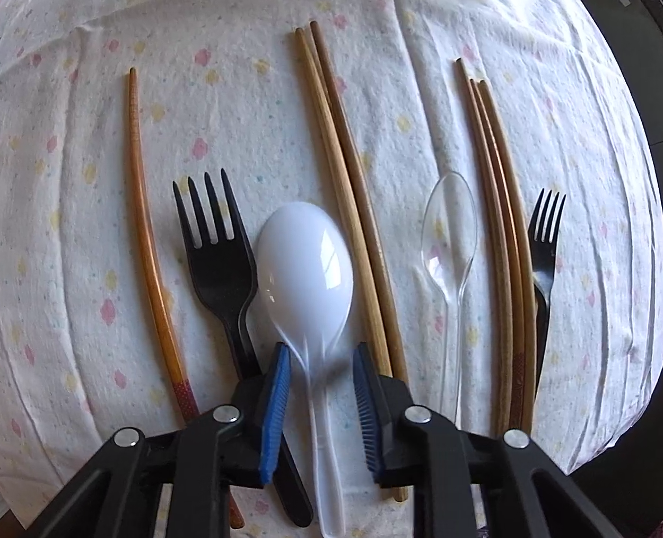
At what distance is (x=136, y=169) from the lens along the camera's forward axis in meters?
0.12

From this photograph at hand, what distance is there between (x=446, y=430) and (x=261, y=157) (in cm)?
11.8

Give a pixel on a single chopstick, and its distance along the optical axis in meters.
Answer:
(148, 242), 0.117 meters

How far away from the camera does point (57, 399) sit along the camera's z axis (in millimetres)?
107

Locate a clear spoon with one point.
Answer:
[447,231]

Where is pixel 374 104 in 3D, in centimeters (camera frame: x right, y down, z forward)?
(2.0, -7.6, 13.6)

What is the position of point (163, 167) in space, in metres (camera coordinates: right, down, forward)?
(-0.071, -0.043, 0.120)

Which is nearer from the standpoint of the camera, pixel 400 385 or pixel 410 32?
pixel 400 385

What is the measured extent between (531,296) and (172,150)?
183 millimetres

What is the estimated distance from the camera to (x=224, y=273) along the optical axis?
0.404ft

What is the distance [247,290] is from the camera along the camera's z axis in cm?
12.4

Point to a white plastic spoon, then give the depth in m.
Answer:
(305,263), 0.123 m

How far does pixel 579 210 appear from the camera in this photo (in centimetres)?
16.0

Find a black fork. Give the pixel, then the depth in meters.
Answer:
(218, 253), 0.123 meters

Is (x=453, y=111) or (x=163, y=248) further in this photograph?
(x=453, y=111)

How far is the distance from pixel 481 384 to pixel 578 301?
0.09 m

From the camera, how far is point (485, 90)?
5.76 inches

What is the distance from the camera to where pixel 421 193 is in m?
0.14

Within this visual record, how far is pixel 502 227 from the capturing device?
143 mm

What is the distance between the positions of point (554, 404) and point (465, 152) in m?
0.16

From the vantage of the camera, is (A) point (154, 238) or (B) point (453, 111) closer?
(A) point (154, 238)
